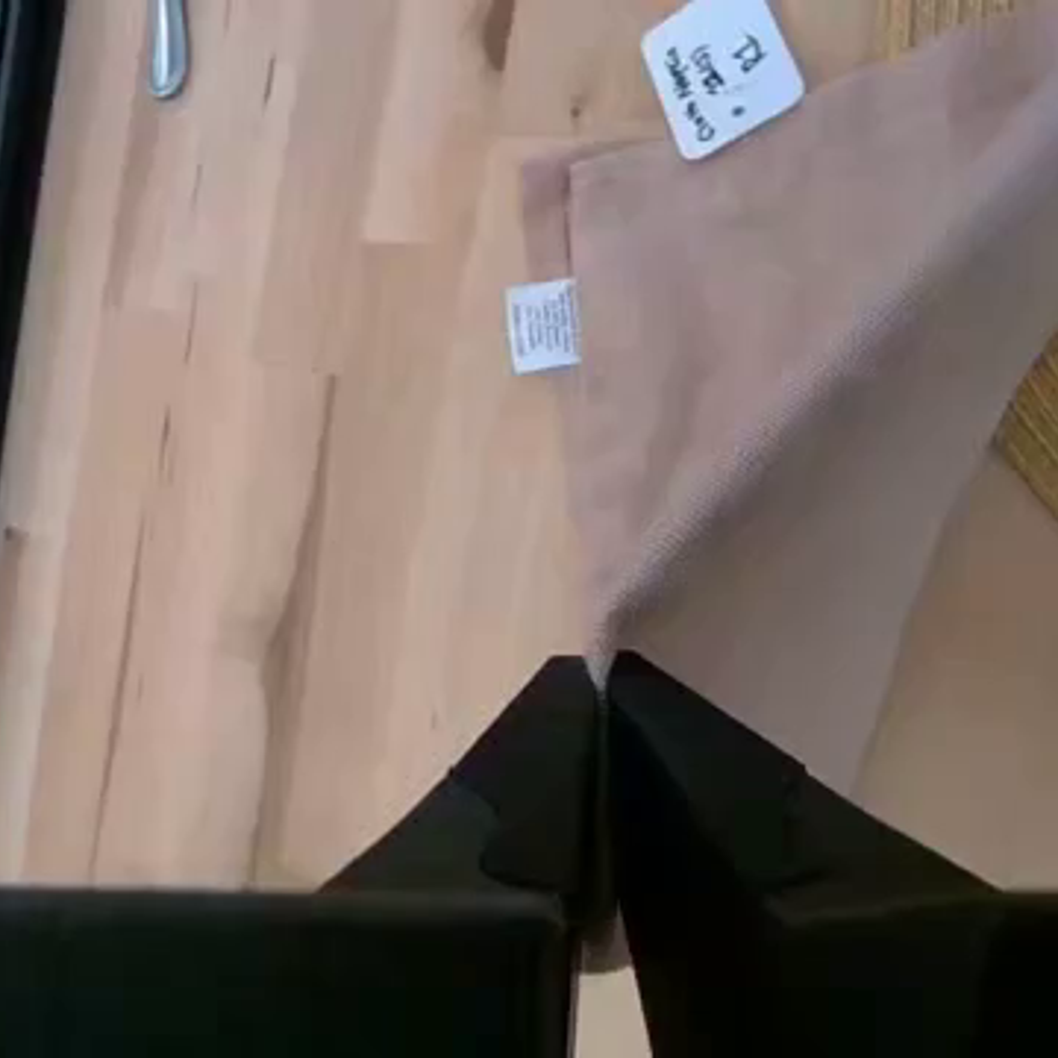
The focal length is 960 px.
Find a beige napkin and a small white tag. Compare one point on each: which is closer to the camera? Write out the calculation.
Beige napkin: at (830, 274), depth ≈ 25.2 cm
Small white tag: at (542, 304), depth ≈ 29.5 cm
Compare the depths: 25.2 < 29.5
Closer: beige napkin
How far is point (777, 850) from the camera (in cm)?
6.3
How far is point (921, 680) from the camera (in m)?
0.242
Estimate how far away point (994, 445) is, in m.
0.234
